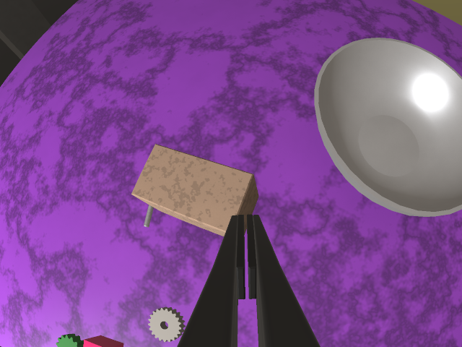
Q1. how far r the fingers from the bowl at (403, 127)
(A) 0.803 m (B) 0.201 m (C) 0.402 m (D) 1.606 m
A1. (B) 0.201 m

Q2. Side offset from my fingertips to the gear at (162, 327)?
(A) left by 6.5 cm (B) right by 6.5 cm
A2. (A) left by 6.5 cm

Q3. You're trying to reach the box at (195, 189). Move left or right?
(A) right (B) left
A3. (B) left

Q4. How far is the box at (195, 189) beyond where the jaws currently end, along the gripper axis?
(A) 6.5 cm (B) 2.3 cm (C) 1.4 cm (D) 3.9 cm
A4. (A) 6.5 cm

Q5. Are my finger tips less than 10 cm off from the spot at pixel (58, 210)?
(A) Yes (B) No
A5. (B) No

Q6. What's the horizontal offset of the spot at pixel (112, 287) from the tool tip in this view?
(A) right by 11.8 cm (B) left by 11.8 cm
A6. (B) left by 11.8 cm

